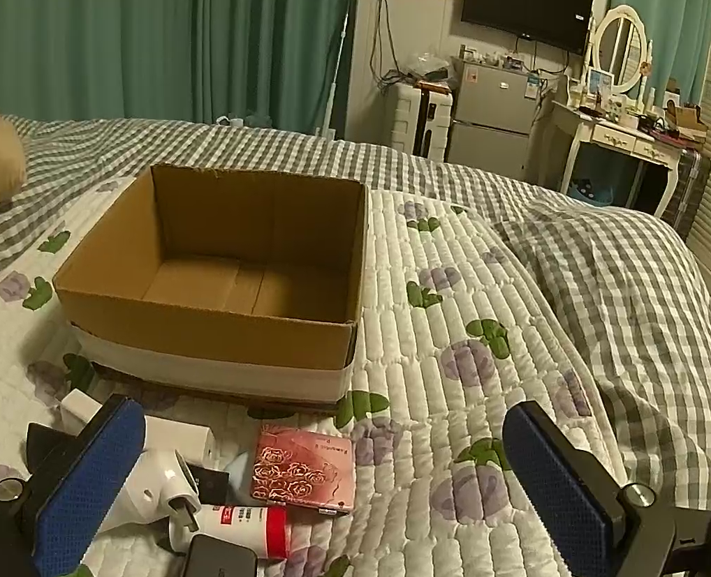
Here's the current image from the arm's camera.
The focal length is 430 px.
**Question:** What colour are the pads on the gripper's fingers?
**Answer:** Blue

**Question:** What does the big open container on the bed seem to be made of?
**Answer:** Cardboard

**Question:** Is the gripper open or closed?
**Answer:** Open

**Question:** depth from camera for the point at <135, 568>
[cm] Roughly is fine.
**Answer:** roughly 20 cm

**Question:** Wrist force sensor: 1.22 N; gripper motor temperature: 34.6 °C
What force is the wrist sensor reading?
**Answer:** 1.22 N

